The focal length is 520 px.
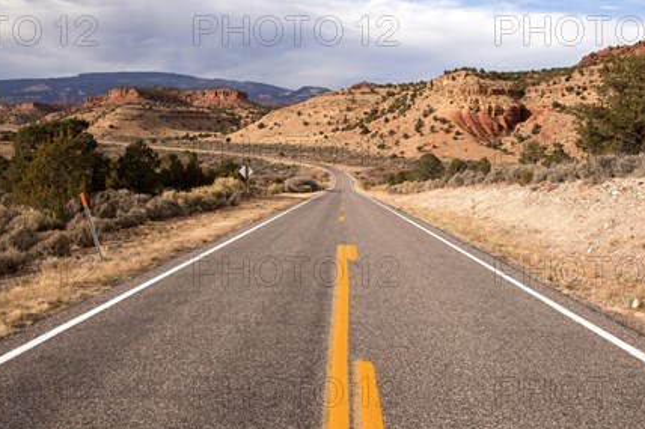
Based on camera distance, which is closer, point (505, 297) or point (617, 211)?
point (505, 297)

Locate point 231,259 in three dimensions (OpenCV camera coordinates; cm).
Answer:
(-190, 94, 1094)

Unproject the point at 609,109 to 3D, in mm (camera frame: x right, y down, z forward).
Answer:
(13796, -5063, 24078)

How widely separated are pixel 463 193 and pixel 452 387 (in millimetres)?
23780

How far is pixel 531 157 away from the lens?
55.0 m

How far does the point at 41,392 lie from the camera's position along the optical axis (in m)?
4.33

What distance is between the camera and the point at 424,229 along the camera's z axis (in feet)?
54.5

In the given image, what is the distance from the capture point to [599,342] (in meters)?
5.36

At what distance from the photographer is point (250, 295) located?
760cm

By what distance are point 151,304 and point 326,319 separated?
2.57m

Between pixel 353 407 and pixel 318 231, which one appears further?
pixel 318 231

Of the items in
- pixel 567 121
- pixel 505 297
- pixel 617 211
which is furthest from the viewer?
pixel 567 121

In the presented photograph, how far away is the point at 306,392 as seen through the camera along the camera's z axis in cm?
418

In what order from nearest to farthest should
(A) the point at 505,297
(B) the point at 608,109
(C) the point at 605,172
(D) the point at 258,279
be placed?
(A) the point at 505,297
(D) the point at 258,279
(C) the point at 605,172
(B) the point at 608,109

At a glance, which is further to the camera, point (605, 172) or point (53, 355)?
point (605, 172)

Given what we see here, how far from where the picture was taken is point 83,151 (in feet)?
86.4

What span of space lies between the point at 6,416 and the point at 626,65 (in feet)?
89.4

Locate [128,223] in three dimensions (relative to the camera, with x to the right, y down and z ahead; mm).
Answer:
(-7082, 318, 19187)

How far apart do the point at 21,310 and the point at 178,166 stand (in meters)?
31.9

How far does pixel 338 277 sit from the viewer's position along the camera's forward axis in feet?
29.0

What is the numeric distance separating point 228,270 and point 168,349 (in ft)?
14.5

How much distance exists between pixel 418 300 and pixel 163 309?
3.44 m

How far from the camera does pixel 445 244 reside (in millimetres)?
12934
